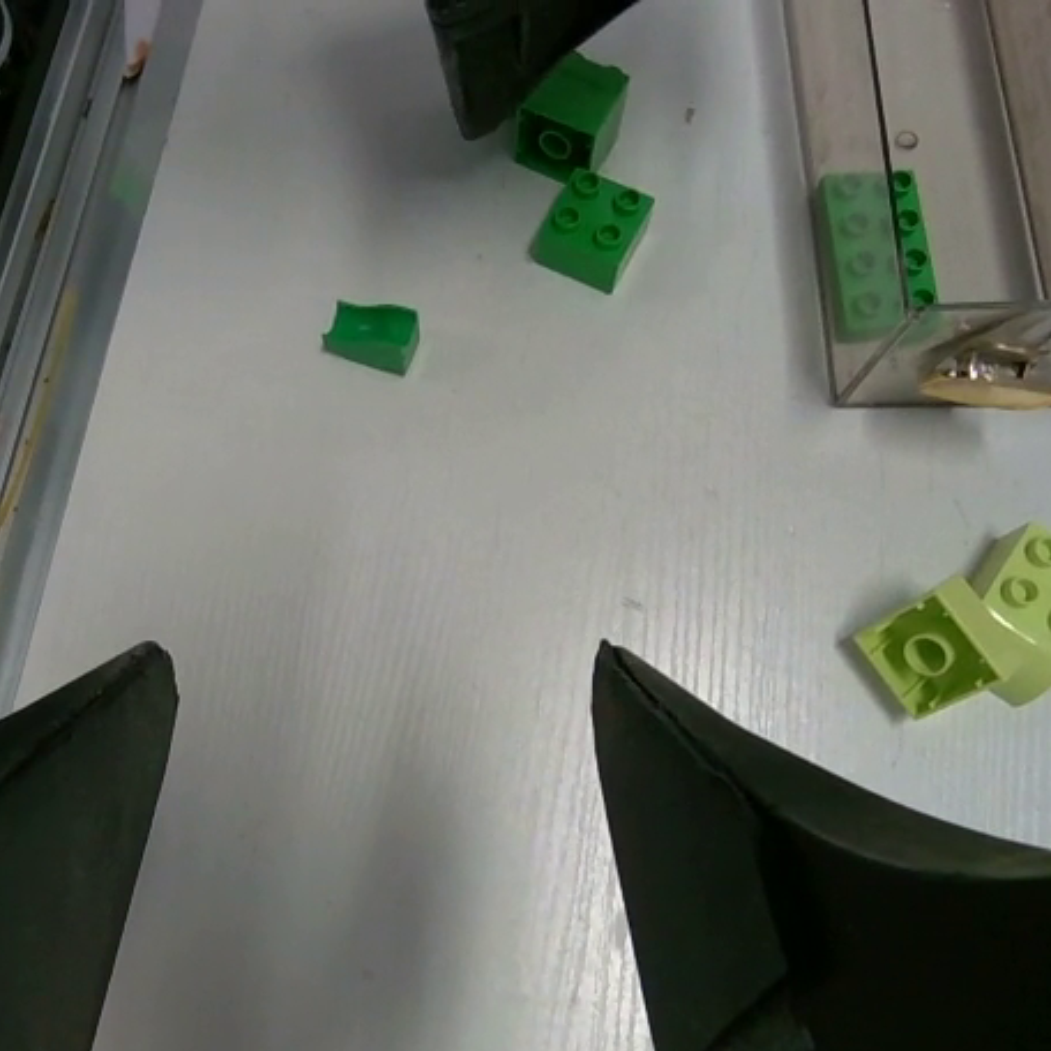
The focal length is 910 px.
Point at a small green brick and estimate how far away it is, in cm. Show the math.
Location: (591, 231)
Edges: (569, 275), (615, 182)
Apparent span = √((615 - 569)² + (275 - 182)²) = 104 px
True span ≈ 3.6 cm
Distance = focal length × true span / apparent span = 910 × 3.6 / 104 = 31.5 cm
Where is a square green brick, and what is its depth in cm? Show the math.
Location: (939, 651)
Edges: (885, 683), (993, 620)
Apparent span = √((993 - 885)² + (683 - 620)²) = 125 px
True span ≈ 3.6 cm
Distance = focal length × true span / apparent span = 910 × 3.6 / 125 = 26.2 cm
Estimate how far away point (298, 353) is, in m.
0.336
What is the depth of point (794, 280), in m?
0.332
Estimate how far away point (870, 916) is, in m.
0.059
